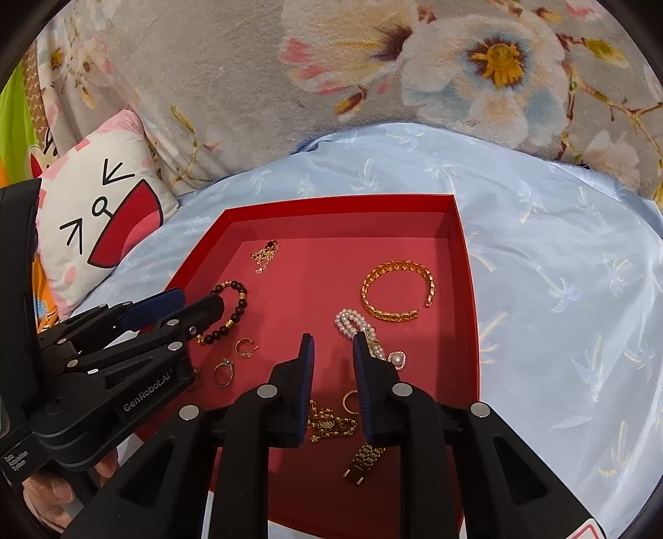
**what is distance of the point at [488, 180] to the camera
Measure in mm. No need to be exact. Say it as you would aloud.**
Two hundred seventeen millimetres.

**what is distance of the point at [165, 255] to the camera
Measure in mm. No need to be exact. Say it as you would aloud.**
Three hundred twenty-two millimetres.

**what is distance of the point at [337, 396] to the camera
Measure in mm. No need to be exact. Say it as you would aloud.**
One hundred fifty-six millimetres.

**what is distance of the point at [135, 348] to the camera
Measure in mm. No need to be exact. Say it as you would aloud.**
Eighty-seven millimetres.

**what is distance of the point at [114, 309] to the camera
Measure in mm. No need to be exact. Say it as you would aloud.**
One hundred twenty-eight millimetres.

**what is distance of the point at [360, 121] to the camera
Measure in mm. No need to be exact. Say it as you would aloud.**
Two hundred ninety-six millimetres.

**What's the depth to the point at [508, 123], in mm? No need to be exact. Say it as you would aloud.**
Two hundred sixteen millimetres.

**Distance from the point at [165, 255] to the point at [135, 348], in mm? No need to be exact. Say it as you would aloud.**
Two hundred ninety-two millimetres.

